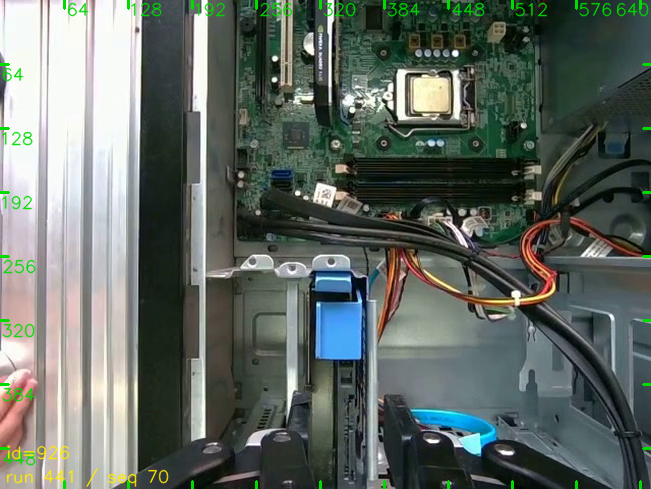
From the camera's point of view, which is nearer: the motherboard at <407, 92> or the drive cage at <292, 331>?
the drive cage
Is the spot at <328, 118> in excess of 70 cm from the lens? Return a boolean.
false
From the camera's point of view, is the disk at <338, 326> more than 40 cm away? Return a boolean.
false
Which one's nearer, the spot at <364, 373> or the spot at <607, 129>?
the spot at <364, 373>
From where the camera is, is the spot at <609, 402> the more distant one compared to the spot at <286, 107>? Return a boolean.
false
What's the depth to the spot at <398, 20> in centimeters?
about 32.4 cm
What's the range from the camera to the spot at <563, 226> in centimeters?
about 28.2 cm
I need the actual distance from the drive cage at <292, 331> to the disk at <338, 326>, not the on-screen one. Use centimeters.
about 2.2 cm
